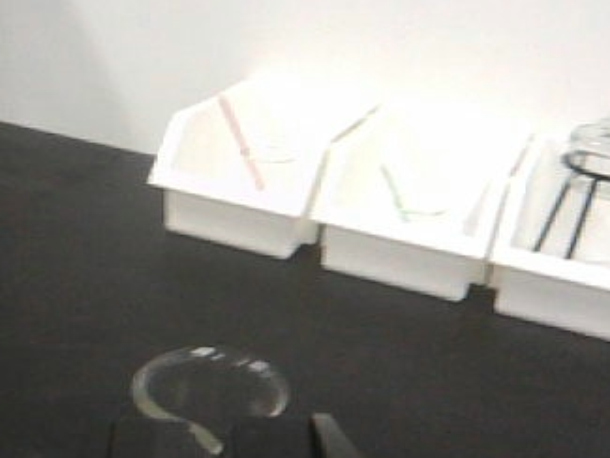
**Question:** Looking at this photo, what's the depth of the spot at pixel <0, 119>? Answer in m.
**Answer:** 1.200 metres

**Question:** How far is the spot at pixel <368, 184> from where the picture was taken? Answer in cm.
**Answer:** 95.0 centimetres

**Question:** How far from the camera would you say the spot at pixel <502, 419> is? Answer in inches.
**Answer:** 26.2 inches

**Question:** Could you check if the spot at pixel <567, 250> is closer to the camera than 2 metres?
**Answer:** yes

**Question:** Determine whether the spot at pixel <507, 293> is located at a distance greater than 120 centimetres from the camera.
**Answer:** no

